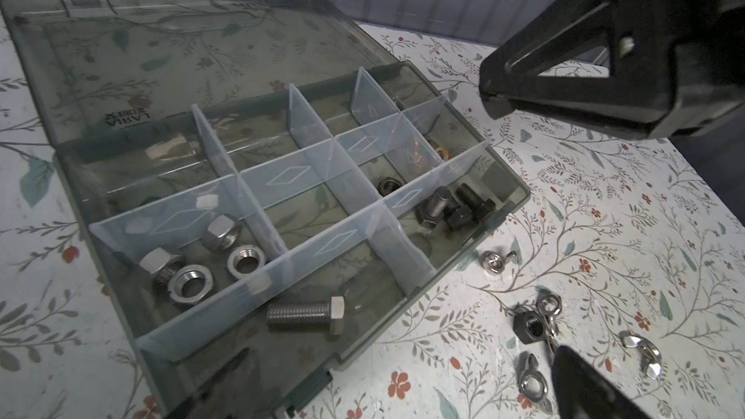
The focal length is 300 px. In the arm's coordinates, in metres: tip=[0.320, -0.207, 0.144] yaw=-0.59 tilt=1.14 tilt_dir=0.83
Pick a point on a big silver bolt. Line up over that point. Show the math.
Big silver bolt: pixel (287, 316)
Spot straight below the gripper: (343, 398)
Offset right in the picture ≈ -0.044 m
Offset up in the picture ≈ 0.039 m
Picture right, in the arm's axes = (cos(yaw), sin(yaw)) = (cos(-0.59), sin(-0.59)) = (0.831, -0.556)
Picture up, in the arm's axes = (-sin(yaw), cos(yaw)) = (0.556, 0.831)
Move = offset right * picture right + offset up * picture up = -0.044 * (0.831, -0.556) + 0.039 * (0.556, 0.831) = (-0.015, 0.057) m
Target = tip + move = (0.320, -0.207) + (-0.015, 0.057) = (0.305, -0.150) m
Length of the move = sqrt((-0.015)^2 + 0.057^2) = 0.059 m
Lined up before moving (within 0.02 m)? 0.059 >= 0.02, so no
